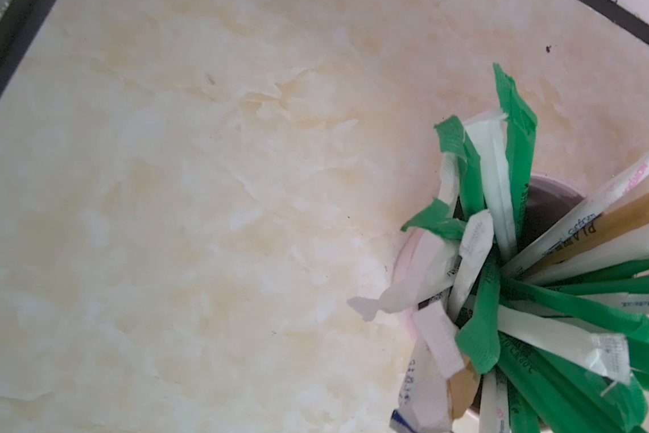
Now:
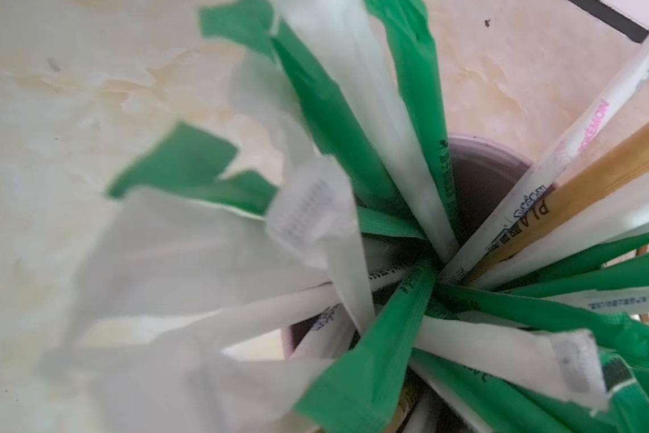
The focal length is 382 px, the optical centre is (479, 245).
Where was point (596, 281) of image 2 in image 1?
[628, 287]
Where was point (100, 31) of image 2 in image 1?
[244, 52]
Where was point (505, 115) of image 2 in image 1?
[558, 132]
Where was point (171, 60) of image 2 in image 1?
[293, 77]
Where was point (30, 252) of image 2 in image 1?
[190, 223]
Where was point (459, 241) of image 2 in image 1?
[520, 245]
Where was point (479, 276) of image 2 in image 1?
[534, 273]
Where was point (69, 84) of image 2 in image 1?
[221, 95]
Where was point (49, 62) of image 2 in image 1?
[208, 77]
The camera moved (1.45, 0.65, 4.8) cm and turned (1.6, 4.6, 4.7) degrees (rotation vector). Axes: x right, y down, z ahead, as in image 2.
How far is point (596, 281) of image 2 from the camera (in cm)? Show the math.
Match in image 1: (628, 287)
Lens distortion: small
Without the rotation = (628, 287) rotated by (-1.6, -4.6, -4.7) degrees = (597, 286)
Disparity in y = 286 - 281 = 5 px, too small to triangulate
Estimated depth ≈ 10.6 cm
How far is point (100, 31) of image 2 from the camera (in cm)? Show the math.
Match in image 1: (244, 52)
Lens distortion: small, but non-square pixels can throw off triangulation
Estimated depth ≈ 22.1 cm
